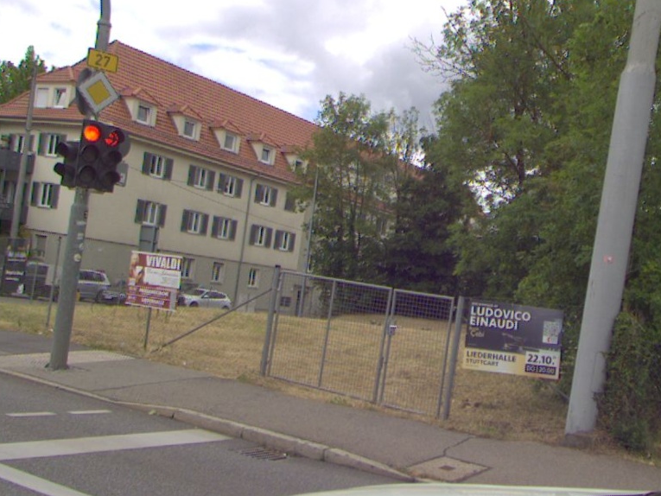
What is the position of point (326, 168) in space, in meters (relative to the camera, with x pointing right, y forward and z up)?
(-0.10, 43.59, 3.80)

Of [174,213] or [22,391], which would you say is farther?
[174,213]

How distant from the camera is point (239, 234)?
200 ft

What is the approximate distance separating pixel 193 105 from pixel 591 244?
51.1 metres

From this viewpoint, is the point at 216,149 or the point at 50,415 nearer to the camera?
the point at 50,415

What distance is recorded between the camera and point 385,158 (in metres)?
44.8

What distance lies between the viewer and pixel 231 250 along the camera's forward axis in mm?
60330

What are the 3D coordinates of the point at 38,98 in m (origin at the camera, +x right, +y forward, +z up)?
(-17.48, 54.02, 8.56)

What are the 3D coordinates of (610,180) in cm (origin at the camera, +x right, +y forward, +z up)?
(315, 941, 73)

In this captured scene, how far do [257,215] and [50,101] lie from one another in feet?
52.0

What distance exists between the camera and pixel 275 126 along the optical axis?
68.0 metres

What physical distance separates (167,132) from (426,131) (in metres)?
17.7

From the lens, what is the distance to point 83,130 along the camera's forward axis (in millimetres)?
50511

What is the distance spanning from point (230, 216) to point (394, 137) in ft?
48.4

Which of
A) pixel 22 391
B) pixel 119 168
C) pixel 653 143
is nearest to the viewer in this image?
pixel 22 391

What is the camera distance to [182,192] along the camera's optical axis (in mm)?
56103

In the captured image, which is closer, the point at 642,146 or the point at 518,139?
the point at 642,146

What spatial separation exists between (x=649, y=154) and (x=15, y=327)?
11.3m

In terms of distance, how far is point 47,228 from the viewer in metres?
51.5

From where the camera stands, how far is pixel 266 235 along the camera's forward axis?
6328 cm

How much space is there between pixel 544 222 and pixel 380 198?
3185 cm

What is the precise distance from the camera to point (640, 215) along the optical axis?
969cm

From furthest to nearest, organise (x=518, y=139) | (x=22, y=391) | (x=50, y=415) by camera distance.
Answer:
(x=518, y=139) > (x=22, y=391) > (x=50, y=415)
